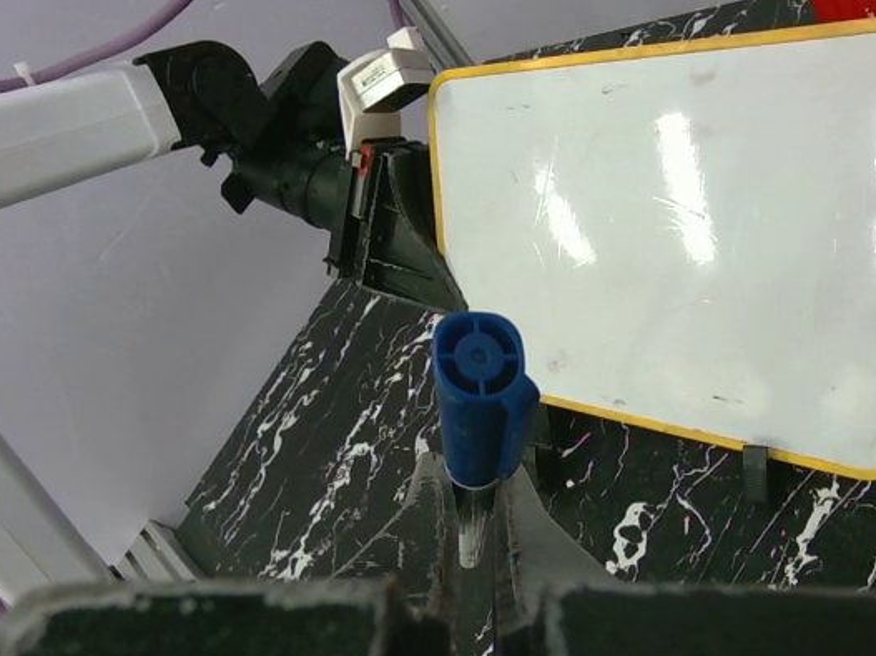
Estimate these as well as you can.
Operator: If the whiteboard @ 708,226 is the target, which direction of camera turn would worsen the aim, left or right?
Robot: left
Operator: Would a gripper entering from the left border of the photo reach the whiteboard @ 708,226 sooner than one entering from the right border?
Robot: no
